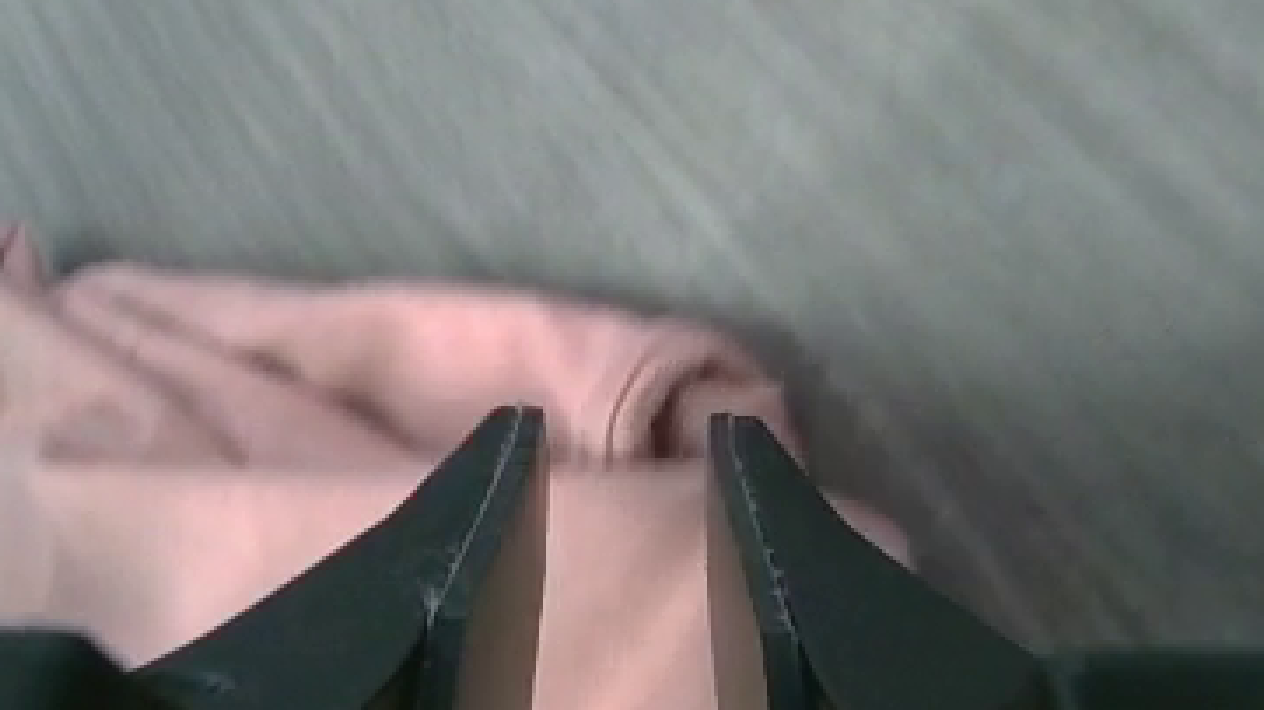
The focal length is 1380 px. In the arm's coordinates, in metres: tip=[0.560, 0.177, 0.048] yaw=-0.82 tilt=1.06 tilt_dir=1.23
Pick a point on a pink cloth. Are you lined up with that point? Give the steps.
Pink cloth: at (155, 442)
Going straight down, the gripper lands at: (760, 422)
Offset right in the picture ~ -0.115 m
Offset up in the picture ~ -0.010 m
Picture right, in the arm's axes = (cos(yaw), sin(yaw)) = (cos(-0.82), sin(-0.82)) = (0.682, -0.731)
Picture up, in the arm's axes = (-sin(yaw), cos(yaw)) = (0.731, 0.682)
Move = offset right * picture right + offset up * picture up = -0.115 * (0.682, -0.731) + (-0.010) * (0.731, 0.682) = (-0.086, 0.077) m
New position = tip + move = (0.560, 0.177) + (-0.086, 0.077) = (0.474, 0.254) m
Distance to move = sqrt((-0.086)**2 + 0.077**2) = 0.115 m
Lined up (within 0.02 m)? 0.115 >= 0.02, so no
